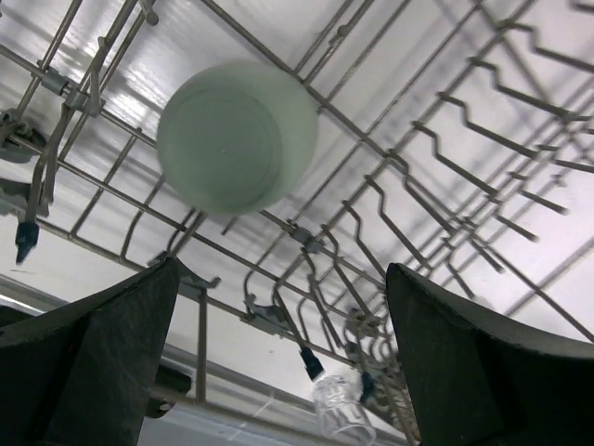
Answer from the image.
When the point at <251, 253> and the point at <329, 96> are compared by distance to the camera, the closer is the point at <329, 96>.
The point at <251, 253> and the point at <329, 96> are 15 cm apart.
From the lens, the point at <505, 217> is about 38 cm away.
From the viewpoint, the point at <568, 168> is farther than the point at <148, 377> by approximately 24 cm.
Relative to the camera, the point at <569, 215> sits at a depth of 40 cm.
